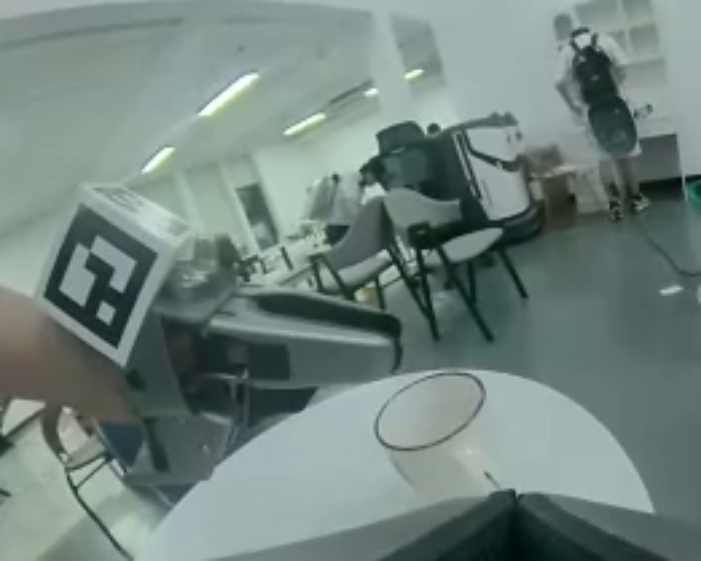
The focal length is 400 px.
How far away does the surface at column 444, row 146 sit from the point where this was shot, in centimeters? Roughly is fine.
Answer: Maybe 350 cm.
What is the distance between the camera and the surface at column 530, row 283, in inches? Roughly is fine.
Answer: I'd say 104 in.
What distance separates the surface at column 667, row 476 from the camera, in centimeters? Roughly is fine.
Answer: Roughly 87 cm.
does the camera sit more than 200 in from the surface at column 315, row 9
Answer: no
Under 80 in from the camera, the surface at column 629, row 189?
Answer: no
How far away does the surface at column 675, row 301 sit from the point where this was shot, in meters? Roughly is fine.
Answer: Roughly 1.57 m from the viewpoint.
